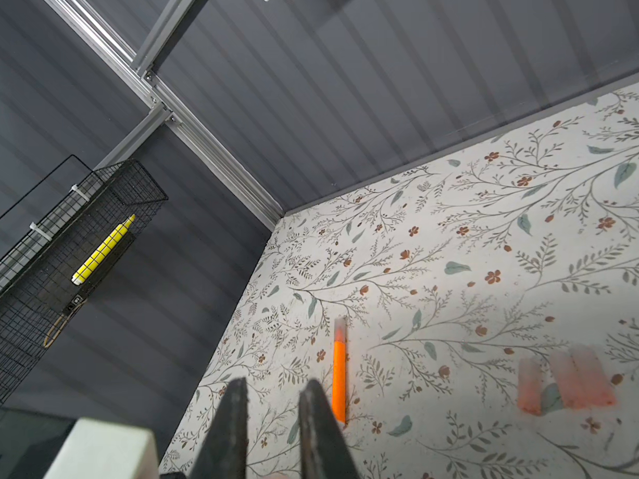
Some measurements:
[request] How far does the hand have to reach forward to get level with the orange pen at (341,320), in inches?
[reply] 11.8 in
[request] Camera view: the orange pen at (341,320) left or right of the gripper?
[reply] Right
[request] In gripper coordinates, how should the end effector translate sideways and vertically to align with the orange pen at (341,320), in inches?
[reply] Right by 3.7 in, down by 10.5 in
